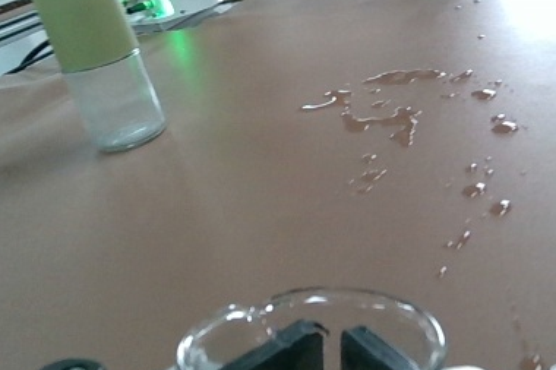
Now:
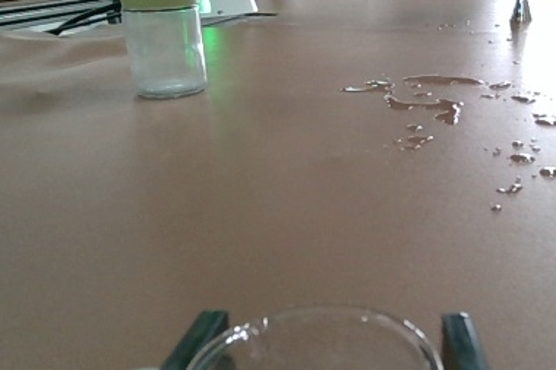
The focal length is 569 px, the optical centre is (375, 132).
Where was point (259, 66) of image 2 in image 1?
[221, 84]
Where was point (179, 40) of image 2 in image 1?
[126, 89]
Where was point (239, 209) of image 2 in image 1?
[187, 311]
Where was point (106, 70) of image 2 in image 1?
[69, 117]
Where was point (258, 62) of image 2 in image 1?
[220, 78]
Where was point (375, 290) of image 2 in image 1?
out of view
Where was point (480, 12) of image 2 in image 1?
out of view
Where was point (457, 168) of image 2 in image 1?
[406, 216]
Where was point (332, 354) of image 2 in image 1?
out of view
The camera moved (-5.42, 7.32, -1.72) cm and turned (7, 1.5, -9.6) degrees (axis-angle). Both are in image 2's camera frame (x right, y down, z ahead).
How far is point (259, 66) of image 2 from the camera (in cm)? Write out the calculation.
Match in image 1: (221, 84)
Lens distortion: small
With the camera's turn undone = (221, 84) rotated by (-7, -1.5, 9.6) degrees = (210, 127)
Shift in y = 127 − 66 = 61 px
Pixels from centre = 127 − 132 = -5 px
Depth = (focal length × move down − pixels from centre × move ahead) / shift = (569 × 7.32 − (-5) × (-1.72)) / 61 = (4165.08 − 8.6) / 61 = 4156.48 / 61 = 68.1 cm
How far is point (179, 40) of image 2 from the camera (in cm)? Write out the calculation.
Match in image 1: (126, 89)
Lens distortion: small
With the camera's turn undone = (126, 89) rotated by (-7, -1.5, 9.6) degrees = (115, 116)
Shift in y = 116 − 40 = 76 px
Pixels from centre = 116 − 132 = -16 px
Depth = (focal length × move down − pixels from centre × move ahead) / shift = (569 × 7.32 − (-16) × (-1.72)) / 76 = (4165.08 − 27.52) / 76 = 4137.56 / 76 = 54.4 cm
